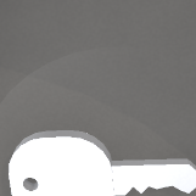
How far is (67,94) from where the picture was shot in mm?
117

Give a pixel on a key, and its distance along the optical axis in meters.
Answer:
[83, 178], 0.122 meters

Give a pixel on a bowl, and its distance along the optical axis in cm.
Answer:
(116, 43), 11.1 cm

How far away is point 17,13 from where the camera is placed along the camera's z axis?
0.354 ft

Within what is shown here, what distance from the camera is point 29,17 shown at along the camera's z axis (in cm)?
10.9

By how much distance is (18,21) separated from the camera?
0.109 meters

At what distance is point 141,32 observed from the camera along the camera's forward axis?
11.0 centimetres

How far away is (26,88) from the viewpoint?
0.118 meters

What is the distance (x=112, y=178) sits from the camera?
122mm
